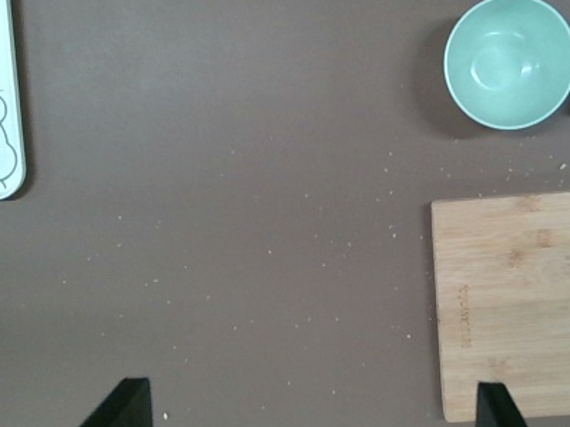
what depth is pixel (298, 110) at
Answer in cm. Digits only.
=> 56
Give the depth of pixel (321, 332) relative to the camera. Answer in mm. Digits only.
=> 595
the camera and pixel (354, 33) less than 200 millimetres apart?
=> nope
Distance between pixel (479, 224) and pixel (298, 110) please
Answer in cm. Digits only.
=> 22
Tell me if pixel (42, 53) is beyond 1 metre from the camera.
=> nope
